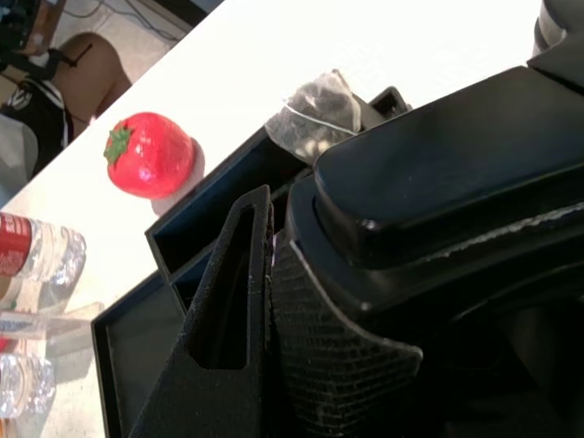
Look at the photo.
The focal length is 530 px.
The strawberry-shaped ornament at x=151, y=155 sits forty-four centimetres from the camera.
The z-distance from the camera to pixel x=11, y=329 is fifty centimetres.
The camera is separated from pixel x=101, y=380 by forty-seven centimetres.
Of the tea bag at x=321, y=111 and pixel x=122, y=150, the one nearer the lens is the tea bag at x=321, y=111.
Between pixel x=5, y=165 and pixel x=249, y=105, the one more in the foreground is pixel x=249, y=105.
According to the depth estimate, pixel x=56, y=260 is fifty-four centimetres from the camera.
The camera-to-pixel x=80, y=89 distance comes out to one hundred twenty-eight centimetres.
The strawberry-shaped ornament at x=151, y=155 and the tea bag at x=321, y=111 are twenty-two centimetres apart.
